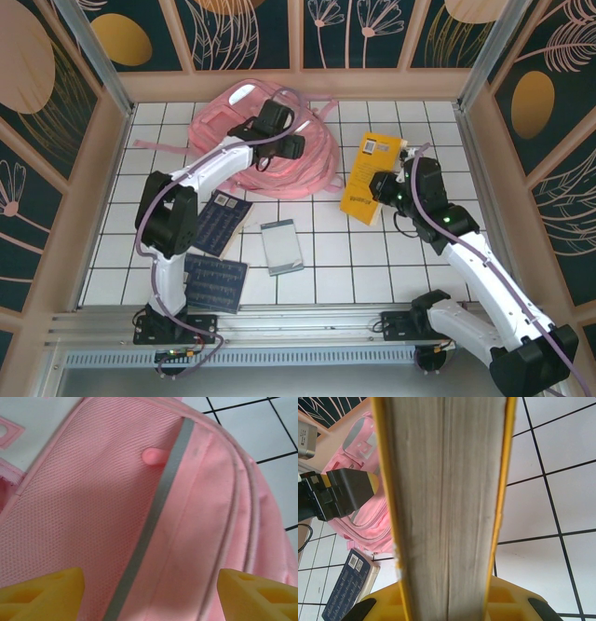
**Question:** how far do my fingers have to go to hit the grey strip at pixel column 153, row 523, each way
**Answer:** right 0.2 cm, up 1.2 cm, forward 3.2 cm

